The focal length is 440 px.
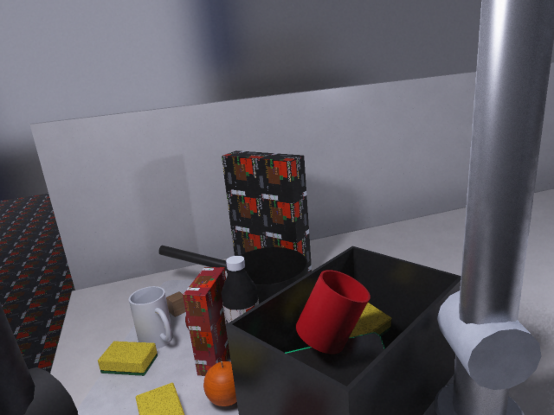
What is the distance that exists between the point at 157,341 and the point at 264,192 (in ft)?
1.245

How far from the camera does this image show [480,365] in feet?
1.673

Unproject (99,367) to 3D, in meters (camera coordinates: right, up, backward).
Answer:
(-0.313, -0.284, -0.774)

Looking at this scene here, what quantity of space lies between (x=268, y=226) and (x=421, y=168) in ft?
2.094

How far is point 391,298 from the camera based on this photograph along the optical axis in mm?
758

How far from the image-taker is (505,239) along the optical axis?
47.3 cm

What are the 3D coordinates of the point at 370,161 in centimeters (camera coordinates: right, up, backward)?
(28.3, 14.1, -133.0)

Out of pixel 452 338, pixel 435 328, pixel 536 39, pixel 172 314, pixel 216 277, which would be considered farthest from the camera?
pixel 172 314

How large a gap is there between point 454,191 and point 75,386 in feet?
4.042

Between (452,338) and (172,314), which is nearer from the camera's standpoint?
(452,338)

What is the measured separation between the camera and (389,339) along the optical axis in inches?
31.13

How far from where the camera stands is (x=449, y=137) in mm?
1392

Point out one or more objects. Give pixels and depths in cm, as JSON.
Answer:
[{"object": "sponge", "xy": [128, 358], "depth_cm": 76.7}, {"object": "box", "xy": [267, 201], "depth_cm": 98.4}, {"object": "block", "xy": [176, 303], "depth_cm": 92.4}]

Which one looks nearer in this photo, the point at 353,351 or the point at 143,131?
the point at 353,351

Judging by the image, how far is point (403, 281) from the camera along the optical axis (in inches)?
28.72

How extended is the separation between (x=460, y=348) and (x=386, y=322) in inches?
6.88

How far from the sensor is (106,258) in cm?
117.4

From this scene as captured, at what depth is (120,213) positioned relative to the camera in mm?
1151
